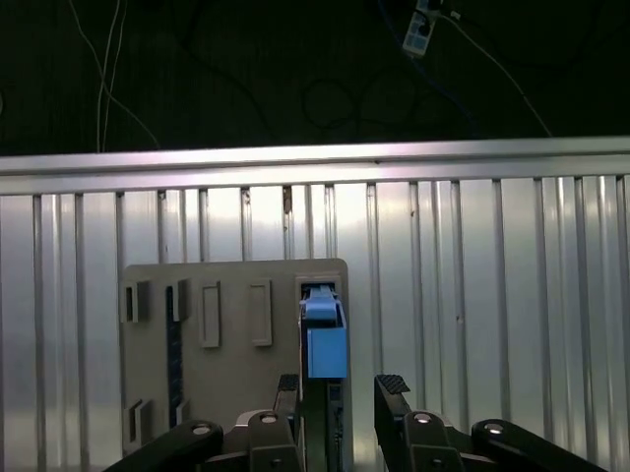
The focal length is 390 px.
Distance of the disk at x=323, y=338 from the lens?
Roughly 8.1 in.
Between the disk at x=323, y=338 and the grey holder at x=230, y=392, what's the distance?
Roughly 7.5 in.
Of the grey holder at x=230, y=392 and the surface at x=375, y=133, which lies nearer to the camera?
The grey holder at x=230, y=392.
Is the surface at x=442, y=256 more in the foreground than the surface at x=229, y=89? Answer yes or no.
Yes.
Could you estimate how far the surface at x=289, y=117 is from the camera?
Roughly 47.4 in.
